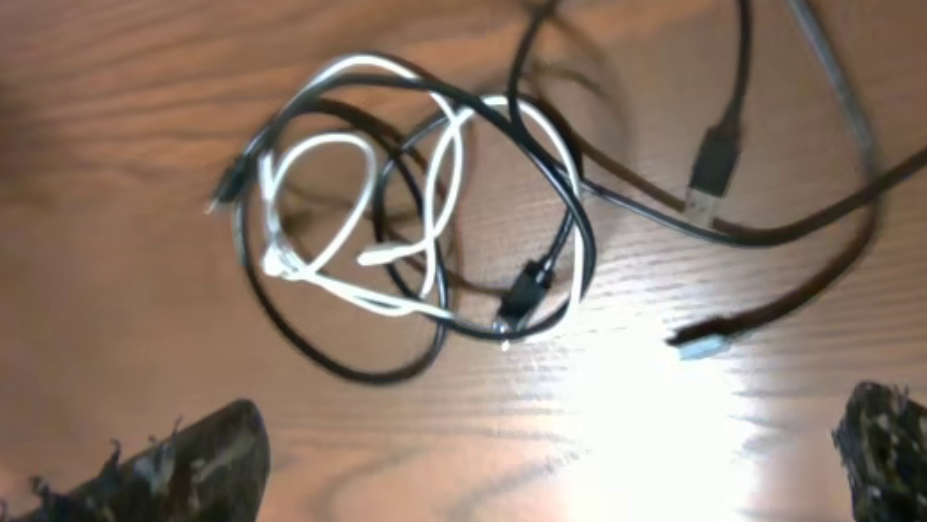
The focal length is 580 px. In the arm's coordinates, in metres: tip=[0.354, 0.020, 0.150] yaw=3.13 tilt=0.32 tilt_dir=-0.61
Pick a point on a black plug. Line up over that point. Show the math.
Black plug: at (526, 296)
Spot straight below the gripper: (640, 232)
Error right in the picture: about -0.051 m
Error up in the picture: about -0.033 m
Picture right, in the arm's axes = (cos(yaw), sin(yaw)) = (cos(3.13), sin(3.13)) = (-1.000, 0.012)
Picture up, in the arm's axes = (-sin(yaw), cos(yaw)) = (-0.012, -1.000)
Move = error right * picture right + error up * picture up = -0.051 * (-1.000, 0.012) + (-0.033) * (-0.012, -1.000) = (0.051, 0.032) m
Target = tip + move = (0.354, 0.020) + (0.051, 0.032) = (0.405, 0.052) m
Distance to move = sqrt(0.051^2 + 0.032^2) = 0.060 m
Already lined up (within 0.02 m)? 0.060 >= 0.02, so no
